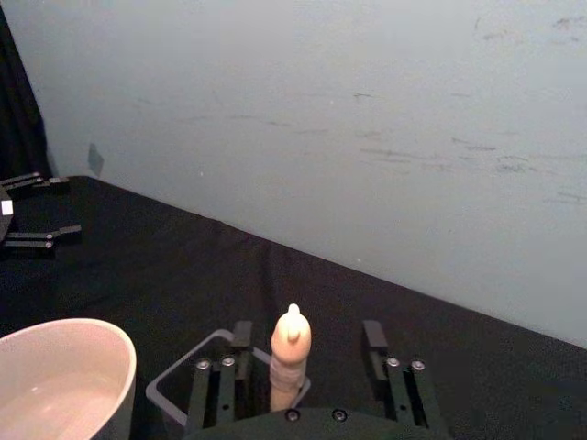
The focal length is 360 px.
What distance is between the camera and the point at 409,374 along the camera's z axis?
133mm

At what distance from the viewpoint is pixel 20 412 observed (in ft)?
0.90

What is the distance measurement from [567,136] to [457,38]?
12.6 centimetres

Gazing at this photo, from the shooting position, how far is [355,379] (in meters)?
0.32

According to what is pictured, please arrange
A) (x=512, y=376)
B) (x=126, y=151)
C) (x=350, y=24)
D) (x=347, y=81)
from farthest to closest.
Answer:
(x=126, y=151) > (x=347, y=81) > (x=350, y=24) > (x=512, y=376)

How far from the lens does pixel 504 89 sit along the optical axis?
1.035 ft

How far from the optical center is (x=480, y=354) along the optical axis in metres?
0.34

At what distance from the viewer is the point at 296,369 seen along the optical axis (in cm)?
15.3

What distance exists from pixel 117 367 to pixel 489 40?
40.9 cm

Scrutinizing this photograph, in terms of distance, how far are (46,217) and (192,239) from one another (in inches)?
11.67

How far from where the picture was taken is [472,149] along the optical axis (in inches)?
13.73

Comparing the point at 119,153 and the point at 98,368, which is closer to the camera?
the point at 98,368

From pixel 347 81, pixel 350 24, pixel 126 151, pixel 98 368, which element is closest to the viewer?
pixel 98 368

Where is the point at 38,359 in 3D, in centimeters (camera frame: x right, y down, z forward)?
(-20.1, 11.1, 28.4)

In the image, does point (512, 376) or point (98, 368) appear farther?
point (512, 376)

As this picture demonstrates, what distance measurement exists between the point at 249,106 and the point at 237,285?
238 mm

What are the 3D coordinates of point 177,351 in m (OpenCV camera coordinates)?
(-0.110, 0.128, 0.349)

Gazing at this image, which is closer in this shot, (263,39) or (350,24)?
(350,24)

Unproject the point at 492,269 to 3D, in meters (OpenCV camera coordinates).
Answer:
(0.213, 0.053, 0.380)

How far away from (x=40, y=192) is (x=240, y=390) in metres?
0.37

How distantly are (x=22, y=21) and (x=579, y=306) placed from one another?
103.7 cm

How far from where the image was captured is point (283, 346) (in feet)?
0.48

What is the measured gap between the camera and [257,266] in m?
0.48
